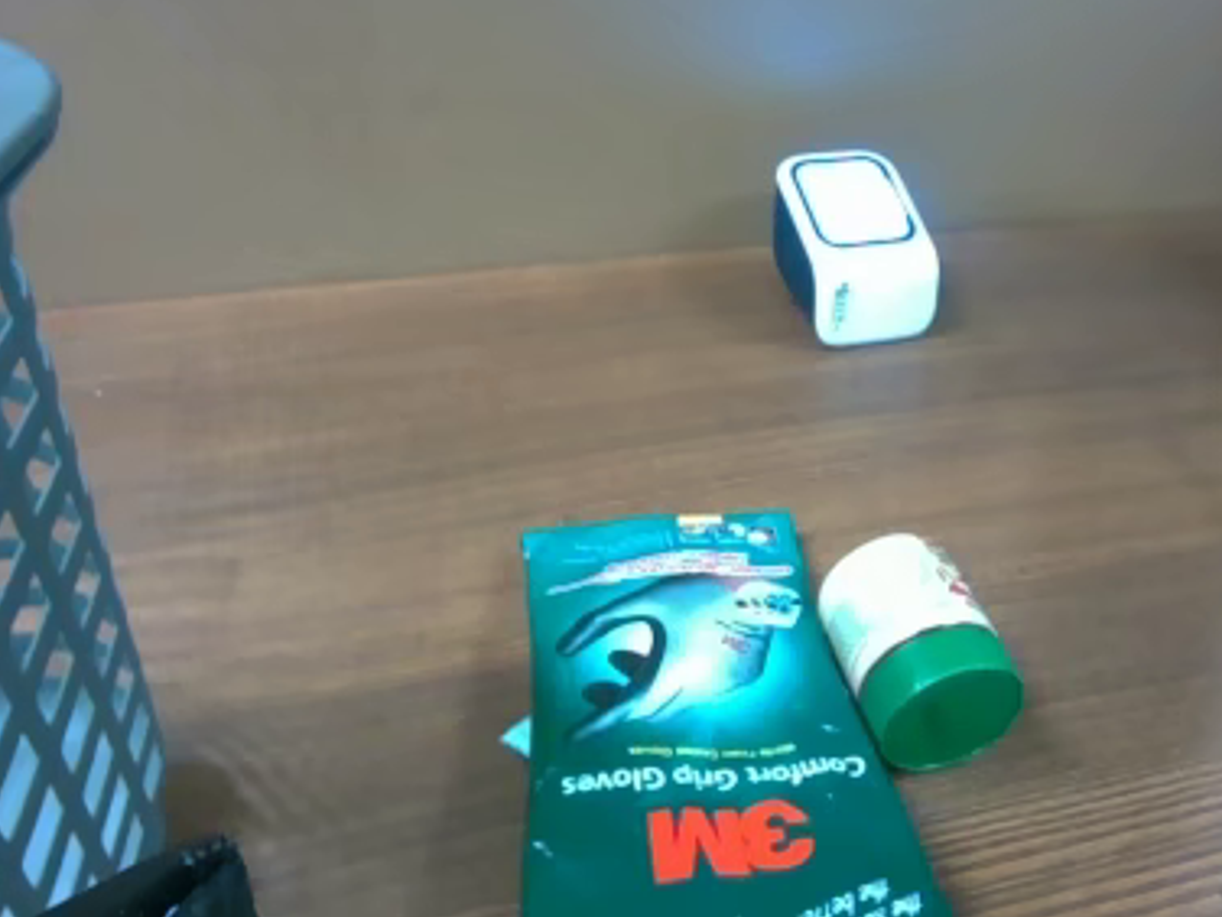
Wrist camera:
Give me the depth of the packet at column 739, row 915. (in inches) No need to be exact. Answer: 13 in
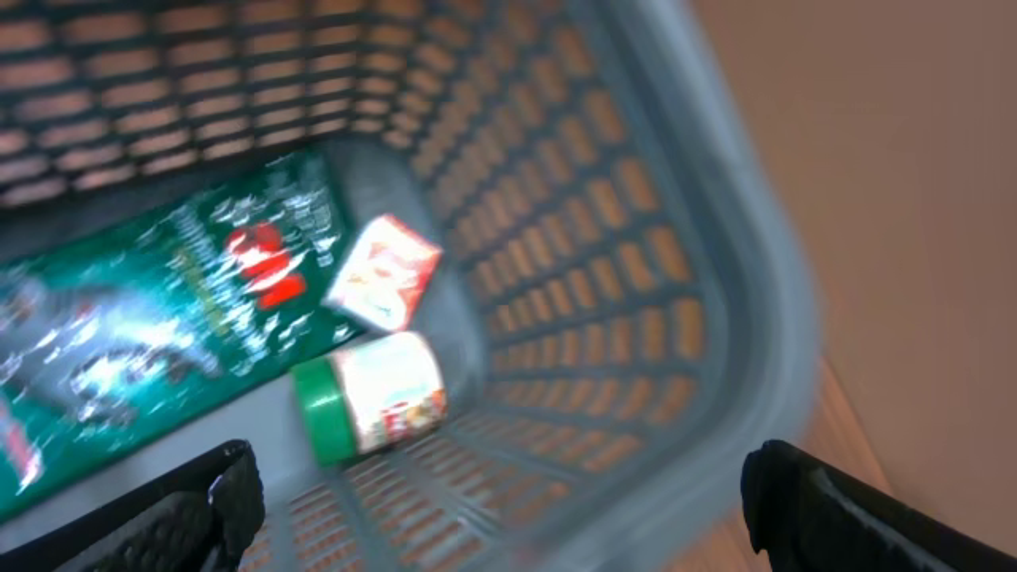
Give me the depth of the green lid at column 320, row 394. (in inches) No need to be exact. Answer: 12 in
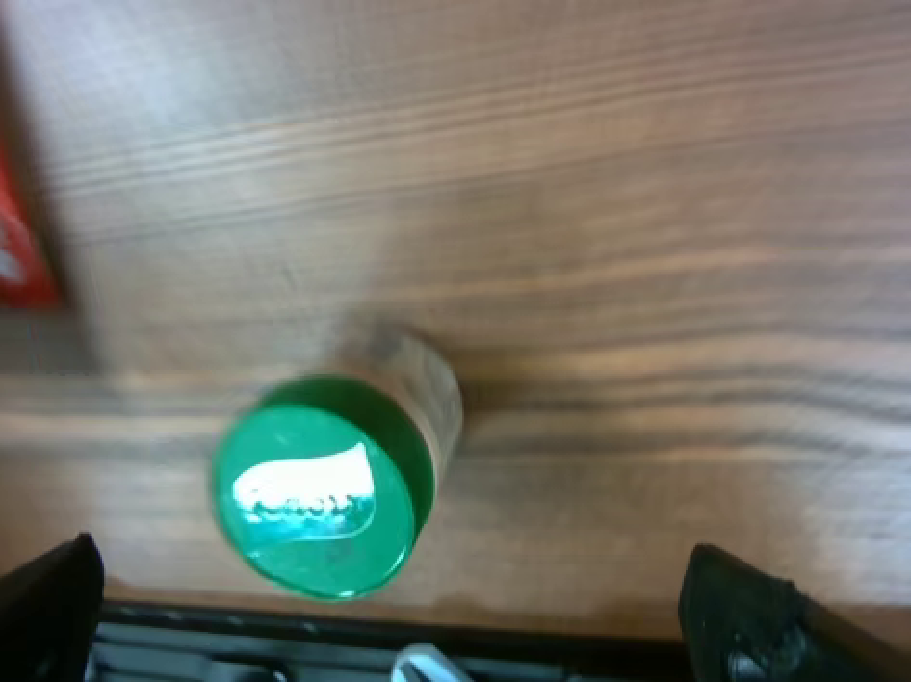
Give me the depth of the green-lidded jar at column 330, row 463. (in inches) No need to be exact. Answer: 7 in
